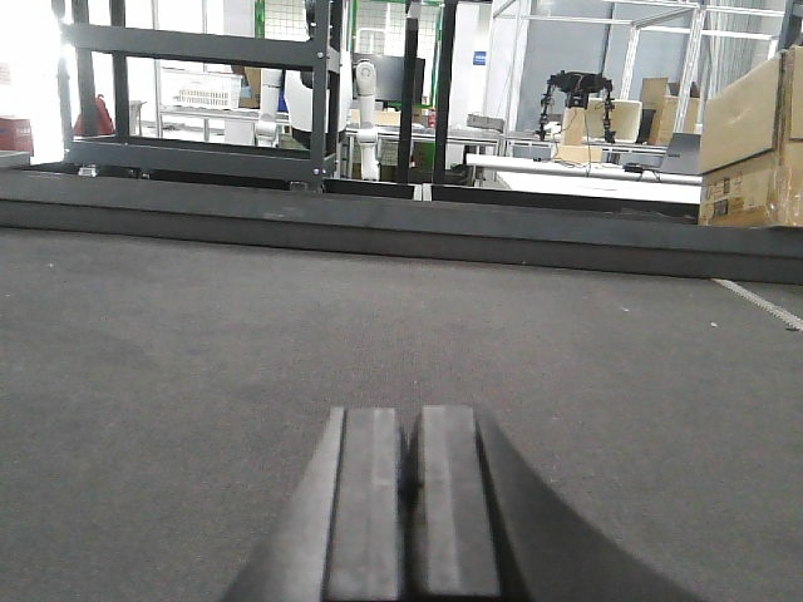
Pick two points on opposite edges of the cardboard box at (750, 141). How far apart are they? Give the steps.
Real size ≈ 25.8 cm
Opposite edges: (750, 72), (750, 226)
Size in pixels = 226 − 72 = 154 px
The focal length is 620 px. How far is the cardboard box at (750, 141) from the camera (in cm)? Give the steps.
Distance from the camera = focal length × real size / size in pixels = 620 × 25.8 / 154 = 103.9 cm
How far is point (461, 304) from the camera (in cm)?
73.5
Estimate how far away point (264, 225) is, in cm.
91.7
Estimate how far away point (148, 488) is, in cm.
36.9
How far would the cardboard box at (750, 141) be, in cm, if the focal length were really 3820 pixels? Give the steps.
Distance from the camera = focal length × real size / size in pixels = 3820 × 25.8 / 154 = 640.0 cm
